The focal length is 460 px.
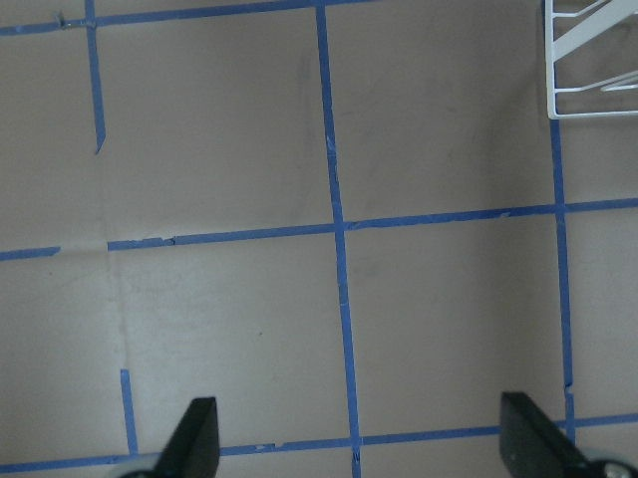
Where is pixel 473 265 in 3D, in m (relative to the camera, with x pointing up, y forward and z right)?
(-0.032, 0.498, 0.160)

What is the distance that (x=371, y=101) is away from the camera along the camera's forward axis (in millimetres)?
489

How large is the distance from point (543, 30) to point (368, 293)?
33.5 cm

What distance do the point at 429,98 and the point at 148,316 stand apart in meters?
0.383

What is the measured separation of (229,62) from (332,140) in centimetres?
13.6

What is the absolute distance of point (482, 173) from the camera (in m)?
0.492

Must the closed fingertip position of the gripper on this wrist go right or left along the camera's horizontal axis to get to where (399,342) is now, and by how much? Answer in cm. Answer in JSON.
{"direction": "right", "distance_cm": 7.0}

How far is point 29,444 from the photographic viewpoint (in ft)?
1.676

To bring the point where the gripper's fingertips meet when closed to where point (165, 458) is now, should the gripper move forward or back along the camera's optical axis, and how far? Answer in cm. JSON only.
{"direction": "back", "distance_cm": 4.8}

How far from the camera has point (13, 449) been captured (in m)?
0.511

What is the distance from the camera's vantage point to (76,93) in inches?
19.27

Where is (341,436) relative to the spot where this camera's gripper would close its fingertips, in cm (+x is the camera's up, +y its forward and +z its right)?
(-16.2, 35.0, 0.8)

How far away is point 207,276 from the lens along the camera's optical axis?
1.640ft

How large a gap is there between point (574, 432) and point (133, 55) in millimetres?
632

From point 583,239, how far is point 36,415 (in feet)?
2.070

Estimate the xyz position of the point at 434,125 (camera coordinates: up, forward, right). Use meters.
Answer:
(0.117, 0.490, 0.116)

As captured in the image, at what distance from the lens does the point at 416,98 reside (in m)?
0.488

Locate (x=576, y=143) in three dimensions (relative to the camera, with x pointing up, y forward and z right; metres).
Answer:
(0.098, 0.490, 0.268)

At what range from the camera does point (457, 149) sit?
0.491 metres

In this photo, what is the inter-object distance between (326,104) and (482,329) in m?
0.296

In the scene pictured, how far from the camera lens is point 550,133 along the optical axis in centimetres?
49.0

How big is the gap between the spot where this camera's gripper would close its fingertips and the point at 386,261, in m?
0.345
